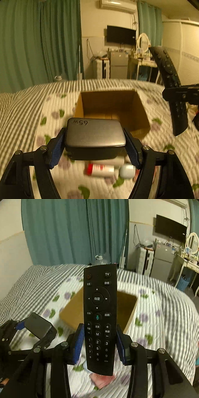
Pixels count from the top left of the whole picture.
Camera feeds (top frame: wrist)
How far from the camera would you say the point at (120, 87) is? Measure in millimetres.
I'd estimate 575 millimetres.
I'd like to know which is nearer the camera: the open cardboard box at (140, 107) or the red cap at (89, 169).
The nearer one is the red cap.
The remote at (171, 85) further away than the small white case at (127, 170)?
No
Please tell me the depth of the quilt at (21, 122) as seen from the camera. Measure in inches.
About 10.2 inches.
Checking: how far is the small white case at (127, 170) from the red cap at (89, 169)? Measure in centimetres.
~11.4 centimetres
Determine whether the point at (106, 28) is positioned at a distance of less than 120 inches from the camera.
Yes
